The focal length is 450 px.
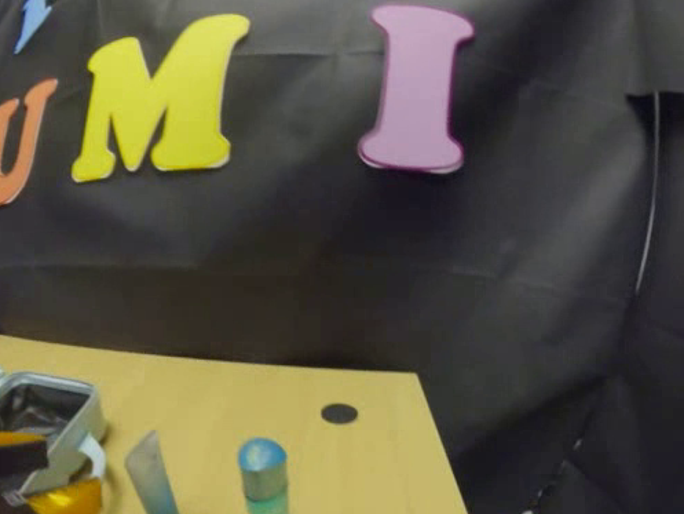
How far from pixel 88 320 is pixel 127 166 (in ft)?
1.152

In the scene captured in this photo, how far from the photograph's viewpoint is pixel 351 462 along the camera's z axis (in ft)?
1.768

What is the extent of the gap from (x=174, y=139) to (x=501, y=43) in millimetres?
598

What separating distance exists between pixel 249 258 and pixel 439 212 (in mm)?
332

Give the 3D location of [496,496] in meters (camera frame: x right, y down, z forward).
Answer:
(0.371, 0.629, 0.889)

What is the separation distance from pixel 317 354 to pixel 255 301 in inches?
6.34

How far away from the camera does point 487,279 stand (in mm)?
780

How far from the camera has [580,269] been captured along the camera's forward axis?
772 millimetres

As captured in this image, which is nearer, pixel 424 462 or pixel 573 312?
pixel 424 462

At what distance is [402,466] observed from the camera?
53.6 centimetres

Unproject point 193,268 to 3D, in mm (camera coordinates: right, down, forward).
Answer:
(-264, 11, 785)

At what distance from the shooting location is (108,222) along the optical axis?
77.7 centimetres

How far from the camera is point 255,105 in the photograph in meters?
0.734

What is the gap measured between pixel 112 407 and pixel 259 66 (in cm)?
68.7

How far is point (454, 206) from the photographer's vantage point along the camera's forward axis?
0.756 metres

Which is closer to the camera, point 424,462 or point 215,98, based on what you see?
point 424,462

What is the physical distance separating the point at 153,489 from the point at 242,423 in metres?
0.298

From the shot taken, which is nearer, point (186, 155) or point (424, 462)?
point (424, 462)

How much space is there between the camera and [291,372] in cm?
79.7

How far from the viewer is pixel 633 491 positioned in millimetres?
664

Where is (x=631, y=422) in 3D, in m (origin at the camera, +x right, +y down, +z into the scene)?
(0.599, 0.348, 0.735)
